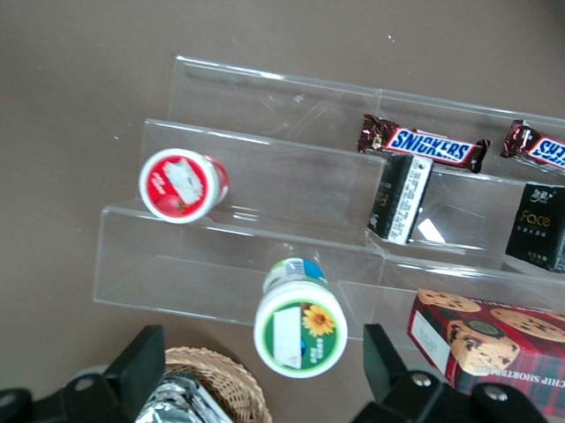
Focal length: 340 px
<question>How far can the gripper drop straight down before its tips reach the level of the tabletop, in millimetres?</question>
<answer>About 272 millimetres.</answer>
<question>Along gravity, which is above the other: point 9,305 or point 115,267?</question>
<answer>Point 115,267.</answer>
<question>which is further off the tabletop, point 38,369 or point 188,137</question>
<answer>Point 188,137.</answer>
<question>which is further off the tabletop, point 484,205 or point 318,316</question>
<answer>Point 318,316.</answer>
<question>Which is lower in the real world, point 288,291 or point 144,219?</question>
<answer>Point 144,219.</answer>
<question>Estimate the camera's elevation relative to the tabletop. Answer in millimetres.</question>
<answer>About 420 millimetres.</answer>
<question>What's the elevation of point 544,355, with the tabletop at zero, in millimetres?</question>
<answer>About 237 millimetres.</answer>
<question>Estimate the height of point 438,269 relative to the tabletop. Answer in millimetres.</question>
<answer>About 149 millimetres.</answer>
